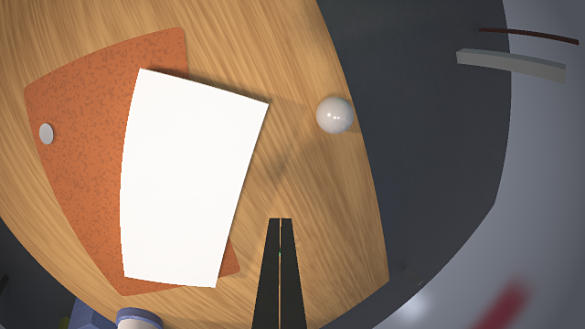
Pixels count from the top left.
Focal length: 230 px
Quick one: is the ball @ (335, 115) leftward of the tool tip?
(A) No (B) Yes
A
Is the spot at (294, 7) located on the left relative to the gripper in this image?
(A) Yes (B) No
B
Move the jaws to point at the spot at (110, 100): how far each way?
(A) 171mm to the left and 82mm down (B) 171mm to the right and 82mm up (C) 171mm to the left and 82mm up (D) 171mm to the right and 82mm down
C
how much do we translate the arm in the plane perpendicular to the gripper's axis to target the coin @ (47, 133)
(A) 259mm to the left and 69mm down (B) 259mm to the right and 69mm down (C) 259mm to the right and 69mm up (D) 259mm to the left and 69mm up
D
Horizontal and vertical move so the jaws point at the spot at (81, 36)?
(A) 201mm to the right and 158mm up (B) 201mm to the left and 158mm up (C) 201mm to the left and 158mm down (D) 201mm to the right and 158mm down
B
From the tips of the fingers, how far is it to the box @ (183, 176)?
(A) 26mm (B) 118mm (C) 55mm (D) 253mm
B
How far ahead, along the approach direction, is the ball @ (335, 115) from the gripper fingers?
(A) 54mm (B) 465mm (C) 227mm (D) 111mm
D
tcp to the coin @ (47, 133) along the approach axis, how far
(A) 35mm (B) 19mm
A
